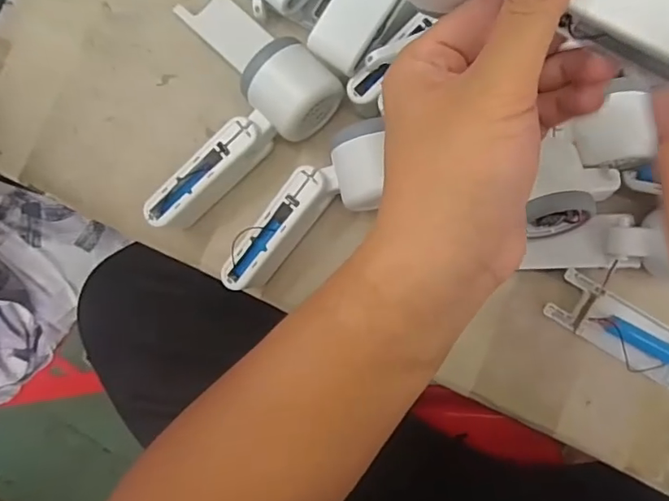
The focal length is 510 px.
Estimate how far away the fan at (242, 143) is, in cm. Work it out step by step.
Edge pixels: (301, 44), (157, 227)
Actual size ≈ 17.4 cm
Size in pixels = √((301 - 157)² + (227 - 44)²) = 233 px
Depth = focal length × actual size / size in pixels = 510 × 17.4 / 233 = 38.1 cm
